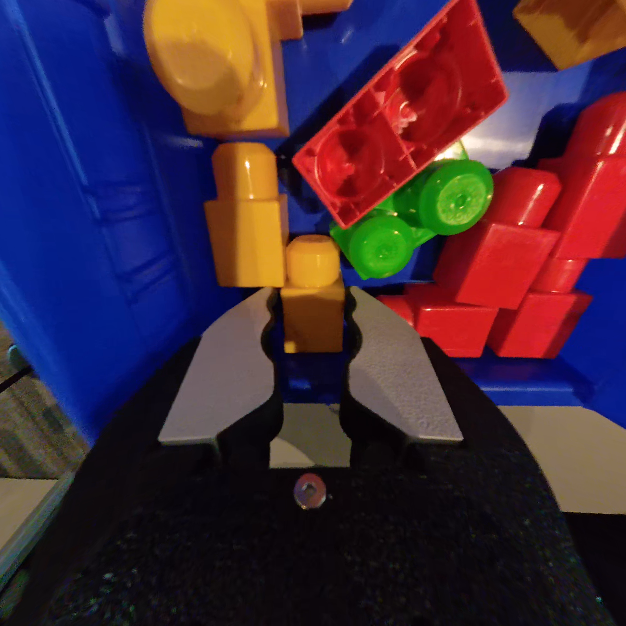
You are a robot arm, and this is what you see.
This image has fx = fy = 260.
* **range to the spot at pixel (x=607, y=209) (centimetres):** 10
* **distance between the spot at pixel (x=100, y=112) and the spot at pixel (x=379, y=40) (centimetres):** 11
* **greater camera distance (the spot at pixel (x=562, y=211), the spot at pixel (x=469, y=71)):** spot at pixel (x=562, y=211)
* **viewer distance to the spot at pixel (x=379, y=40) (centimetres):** 10
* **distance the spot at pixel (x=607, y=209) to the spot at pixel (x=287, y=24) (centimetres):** 14
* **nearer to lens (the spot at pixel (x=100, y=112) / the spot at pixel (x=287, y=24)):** spot at pixel (x=100, y=112)
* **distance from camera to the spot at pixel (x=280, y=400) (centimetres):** 8
